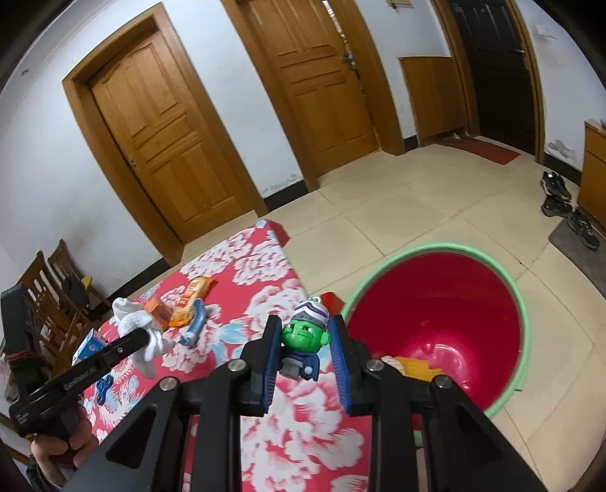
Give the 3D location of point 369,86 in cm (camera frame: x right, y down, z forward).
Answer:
(56.4, -152.0, 151.9)

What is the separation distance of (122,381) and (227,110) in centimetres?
159.8

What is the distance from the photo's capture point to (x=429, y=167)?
1.481 metres

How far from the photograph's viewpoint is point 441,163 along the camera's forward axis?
146.3 cm

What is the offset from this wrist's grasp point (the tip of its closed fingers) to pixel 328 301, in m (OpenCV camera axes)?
(0.039, 0.025, 0.241)

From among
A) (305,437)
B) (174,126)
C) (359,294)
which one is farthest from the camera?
(174,126)

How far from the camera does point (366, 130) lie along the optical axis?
1871 mm

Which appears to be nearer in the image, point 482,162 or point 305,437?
point 305,437

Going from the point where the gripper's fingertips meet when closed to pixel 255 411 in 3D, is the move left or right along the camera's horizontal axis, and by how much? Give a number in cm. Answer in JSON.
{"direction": "left", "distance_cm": 1.7}

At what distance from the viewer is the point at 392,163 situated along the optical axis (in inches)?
67.27

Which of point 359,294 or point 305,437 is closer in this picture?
point 305,437

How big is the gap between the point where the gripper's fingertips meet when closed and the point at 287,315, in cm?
14.4

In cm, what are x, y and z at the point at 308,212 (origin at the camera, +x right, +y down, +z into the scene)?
(2.8, -34.8, 157.4)

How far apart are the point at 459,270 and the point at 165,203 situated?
6.900 feet

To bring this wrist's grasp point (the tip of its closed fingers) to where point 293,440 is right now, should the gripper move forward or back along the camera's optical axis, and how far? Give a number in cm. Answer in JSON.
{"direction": "forward", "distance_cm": 3.0}

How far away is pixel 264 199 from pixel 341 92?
1.174 m

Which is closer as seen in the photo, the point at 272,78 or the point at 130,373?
the point at 130,373

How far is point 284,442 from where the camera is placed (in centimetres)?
16.0

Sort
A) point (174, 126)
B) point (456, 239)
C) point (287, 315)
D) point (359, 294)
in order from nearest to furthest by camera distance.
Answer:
point (287, 315)
point (359, 294)
point (456, 239)
point (174, 126)

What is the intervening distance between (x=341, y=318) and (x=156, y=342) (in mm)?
183

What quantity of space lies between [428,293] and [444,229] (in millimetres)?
866

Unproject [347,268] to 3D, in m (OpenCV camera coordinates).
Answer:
(0.202, 0.027, 1.078)

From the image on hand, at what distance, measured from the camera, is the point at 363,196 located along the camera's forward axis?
1477 millimetres

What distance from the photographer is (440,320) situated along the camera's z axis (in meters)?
0.372

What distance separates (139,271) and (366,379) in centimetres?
224.1

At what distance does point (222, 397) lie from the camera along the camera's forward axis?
0.197 ft

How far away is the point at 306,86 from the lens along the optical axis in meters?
1.479
